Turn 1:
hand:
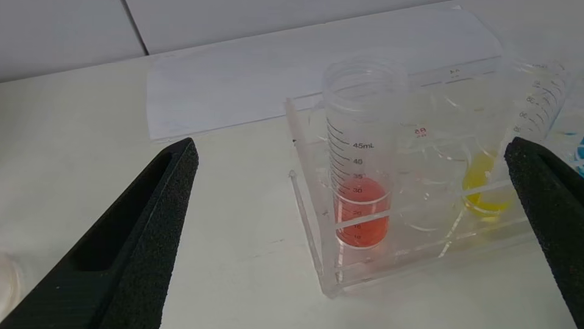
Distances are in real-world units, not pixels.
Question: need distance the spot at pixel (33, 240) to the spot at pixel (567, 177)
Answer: ~28.8 centimetres

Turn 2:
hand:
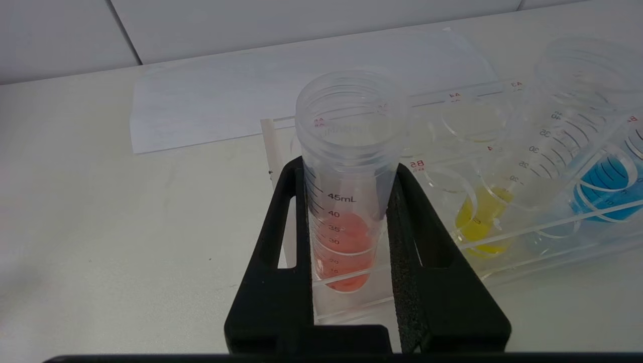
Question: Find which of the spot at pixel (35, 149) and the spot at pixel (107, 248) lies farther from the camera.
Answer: the spot at pixel (35, 149)

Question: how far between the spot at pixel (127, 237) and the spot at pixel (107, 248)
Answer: ~1.3 centimetres

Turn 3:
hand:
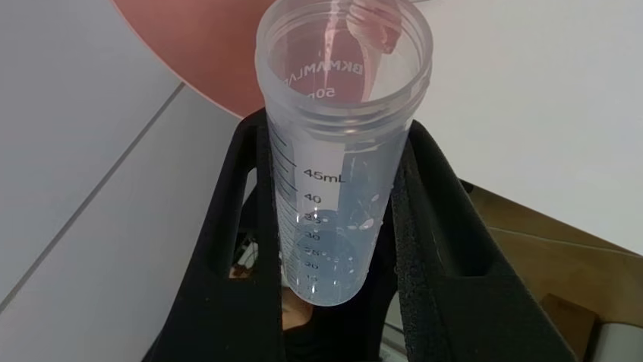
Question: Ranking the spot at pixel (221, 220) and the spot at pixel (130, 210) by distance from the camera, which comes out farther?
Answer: the spot at pixel (130, 210)

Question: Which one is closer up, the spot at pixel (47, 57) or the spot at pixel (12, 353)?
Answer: the spot at pixel (47, 57)

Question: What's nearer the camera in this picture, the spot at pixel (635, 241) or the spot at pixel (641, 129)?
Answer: the spot at pixel (641, 129)

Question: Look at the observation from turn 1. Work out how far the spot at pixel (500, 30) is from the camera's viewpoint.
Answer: ~35.0 centimetres

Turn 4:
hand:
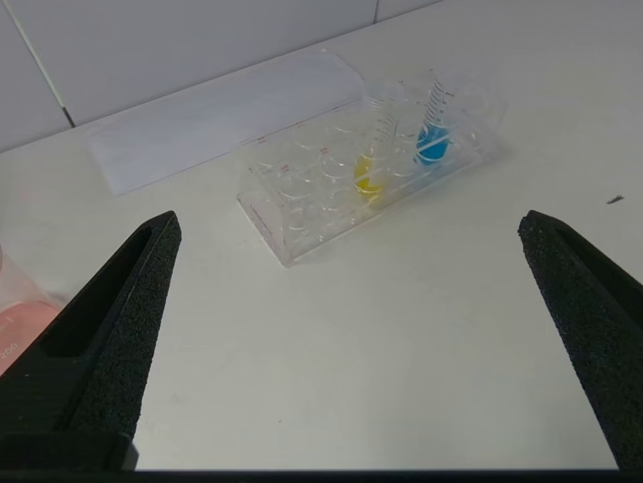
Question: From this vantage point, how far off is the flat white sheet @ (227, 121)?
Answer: ~45.6 centimetres

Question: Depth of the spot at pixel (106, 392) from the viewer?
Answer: ~7.6 centimetres

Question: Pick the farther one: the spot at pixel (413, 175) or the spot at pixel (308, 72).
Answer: the spot at pixel (308, 72)

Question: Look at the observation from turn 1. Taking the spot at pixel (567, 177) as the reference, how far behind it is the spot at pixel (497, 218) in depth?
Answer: ~13.5 centimetres

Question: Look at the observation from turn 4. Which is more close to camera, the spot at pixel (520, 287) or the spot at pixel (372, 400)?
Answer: the spot at pixel (372, 400)

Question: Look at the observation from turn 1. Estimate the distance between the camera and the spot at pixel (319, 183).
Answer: ~26.2 centimetres

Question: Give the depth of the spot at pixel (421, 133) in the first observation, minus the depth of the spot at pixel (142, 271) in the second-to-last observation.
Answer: -22.0 centimetres

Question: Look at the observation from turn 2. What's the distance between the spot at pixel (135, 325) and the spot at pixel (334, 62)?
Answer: ~24.7 centimetres

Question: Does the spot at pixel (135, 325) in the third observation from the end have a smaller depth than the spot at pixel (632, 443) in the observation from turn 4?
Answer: no

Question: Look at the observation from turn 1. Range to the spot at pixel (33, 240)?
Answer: ~25.9 centimetres

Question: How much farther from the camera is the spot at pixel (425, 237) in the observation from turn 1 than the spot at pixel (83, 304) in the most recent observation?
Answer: 14.5 centimetres

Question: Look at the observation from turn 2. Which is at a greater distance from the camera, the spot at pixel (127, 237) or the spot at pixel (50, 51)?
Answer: the spot at pixel (50, 51)

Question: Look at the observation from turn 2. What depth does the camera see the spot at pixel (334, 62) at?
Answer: ~29.3 centimetres

